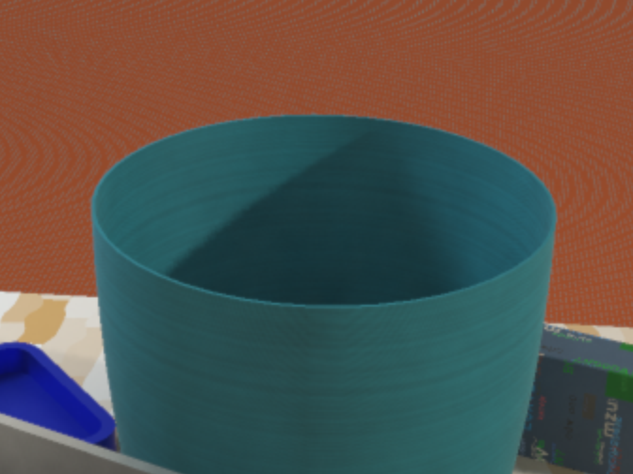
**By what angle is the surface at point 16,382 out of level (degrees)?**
Approx. 1°

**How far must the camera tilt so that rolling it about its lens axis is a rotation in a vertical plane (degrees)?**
Approx. 26°

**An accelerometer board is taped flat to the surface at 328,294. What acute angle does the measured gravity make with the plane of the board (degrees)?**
Approx. 6°

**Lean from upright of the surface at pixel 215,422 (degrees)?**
Approx. 4°

